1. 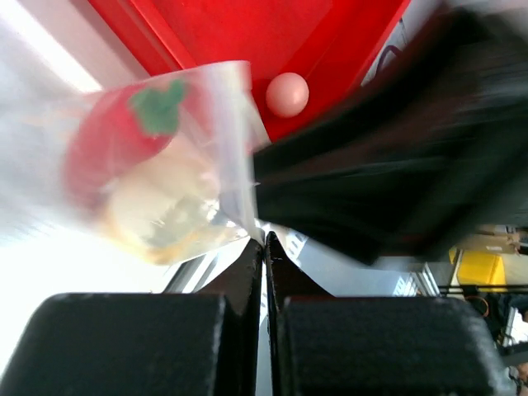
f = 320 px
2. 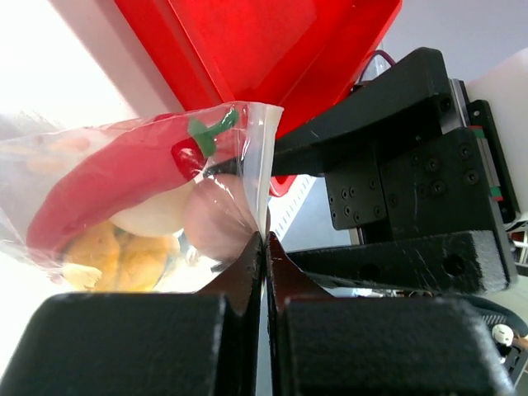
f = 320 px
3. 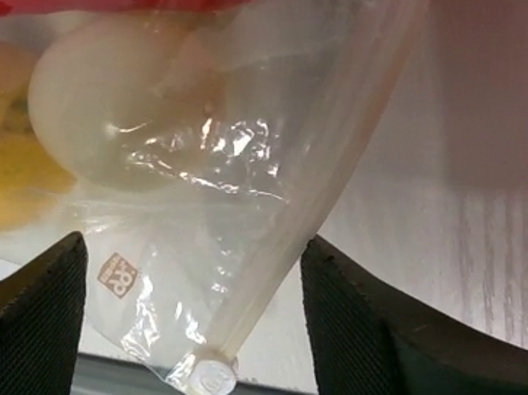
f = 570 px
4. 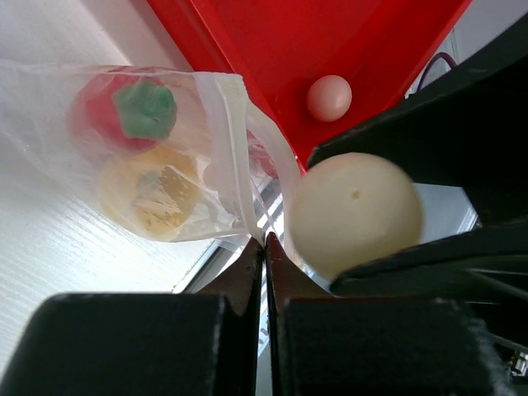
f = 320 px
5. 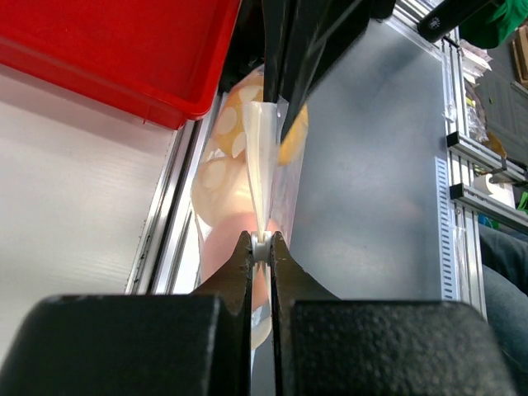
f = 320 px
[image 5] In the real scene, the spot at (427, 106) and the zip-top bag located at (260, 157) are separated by 67.9 centimetres, point to point.
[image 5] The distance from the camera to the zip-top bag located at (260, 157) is 13.8 centimetres.
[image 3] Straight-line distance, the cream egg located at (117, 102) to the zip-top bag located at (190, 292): 8.2 centimetres.
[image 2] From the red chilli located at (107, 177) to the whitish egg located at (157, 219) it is 3.0 centimetres.
